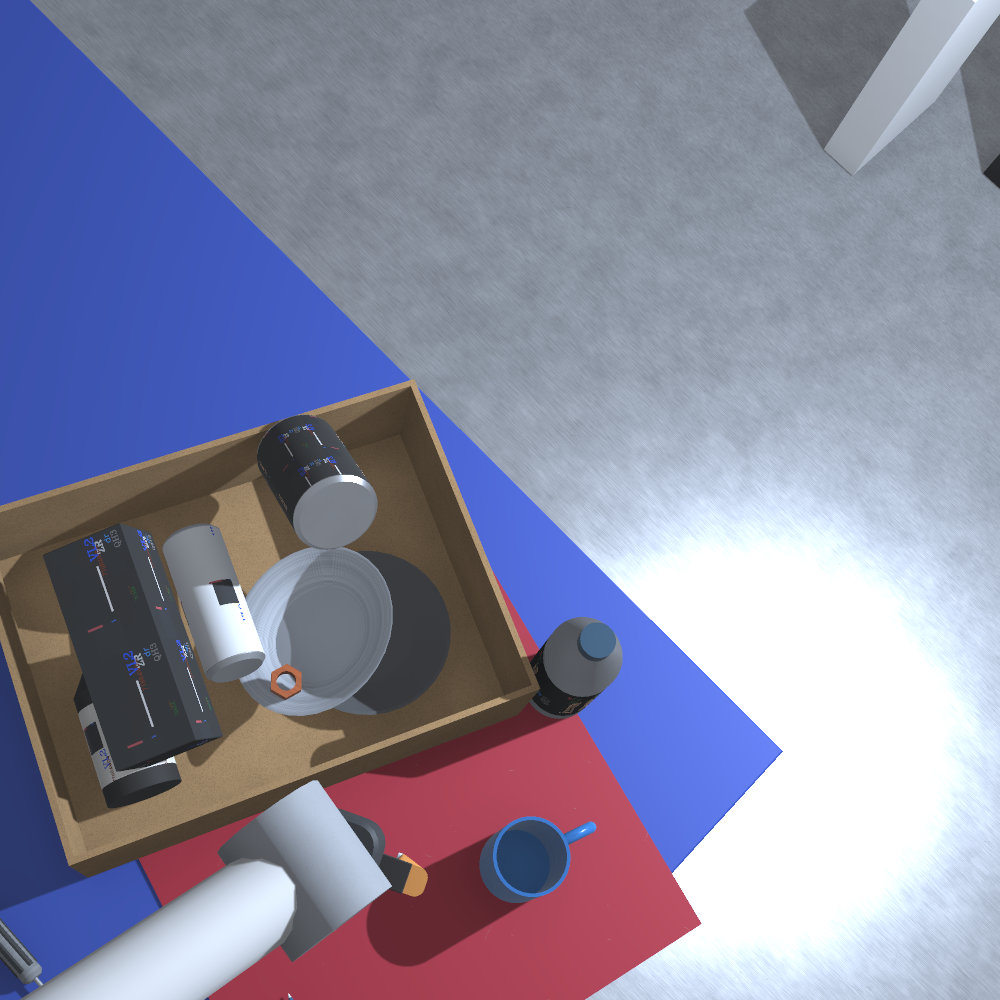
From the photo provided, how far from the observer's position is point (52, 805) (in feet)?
3.603

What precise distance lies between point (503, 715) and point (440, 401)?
1.001 metres

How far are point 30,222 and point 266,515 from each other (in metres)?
0.384

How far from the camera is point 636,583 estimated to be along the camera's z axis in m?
2.144

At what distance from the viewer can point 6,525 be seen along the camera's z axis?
119.9cm

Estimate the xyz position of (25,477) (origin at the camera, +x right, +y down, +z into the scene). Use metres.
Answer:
(-0.440, -0.021, 1.305)

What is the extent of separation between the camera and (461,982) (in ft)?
3.986

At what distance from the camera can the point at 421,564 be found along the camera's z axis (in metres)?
1.330

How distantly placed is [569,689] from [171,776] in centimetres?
34.3

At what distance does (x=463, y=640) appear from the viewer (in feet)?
4.303

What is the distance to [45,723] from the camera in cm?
121.5

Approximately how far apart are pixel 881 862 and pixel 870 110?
1199 millimetres

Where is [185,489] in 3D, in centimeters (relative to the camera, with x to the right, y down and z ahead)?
(-28.7, -1.0, 128.4)

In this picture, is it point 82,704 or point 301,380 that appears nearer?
point 82,704

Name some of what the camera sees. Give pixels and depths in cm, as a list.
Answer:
- bottle (575, 666): 117.4 cm
- plate (318, 628): 124.6 cm

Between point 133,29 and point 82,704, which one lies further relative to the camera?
point 133,29

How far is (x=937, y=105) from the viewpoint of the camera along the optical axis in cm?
253.0

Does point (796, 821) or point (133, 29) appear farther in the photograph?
point (133, 29)
